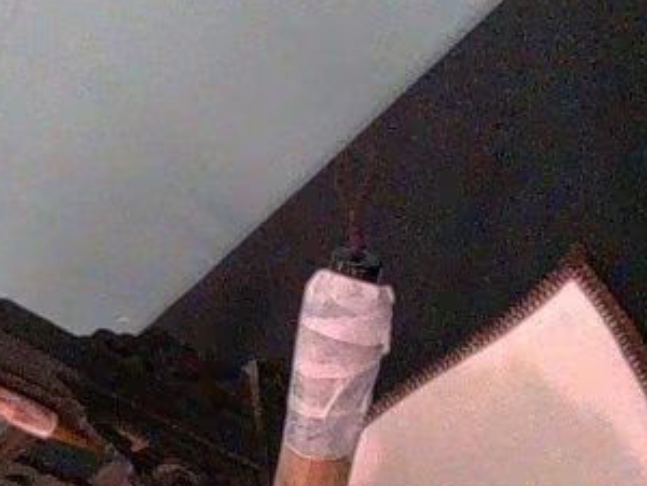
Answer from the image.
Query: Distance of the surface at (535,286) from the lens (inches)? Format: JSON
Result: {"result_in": 11.1}
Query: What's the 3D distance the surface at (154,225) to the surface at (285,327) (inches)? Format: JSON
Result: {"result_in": 4.1}
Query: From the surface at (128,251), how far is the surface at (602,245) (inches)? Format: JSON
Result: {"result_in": 10.1}
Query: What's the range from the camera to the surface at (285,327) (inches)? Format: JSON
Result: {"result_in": 15.0}
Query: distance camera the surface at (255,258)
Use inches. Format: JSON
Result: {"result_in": 16.8}
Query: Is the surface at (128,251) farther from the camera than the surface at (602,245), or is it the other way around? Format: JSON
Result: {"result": "surface at (128,251)"}
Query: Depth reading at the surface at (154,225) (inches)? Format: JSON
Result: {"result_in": 17.3}
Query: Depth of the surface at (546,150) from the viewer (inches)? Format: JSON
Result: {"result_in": 12.4}
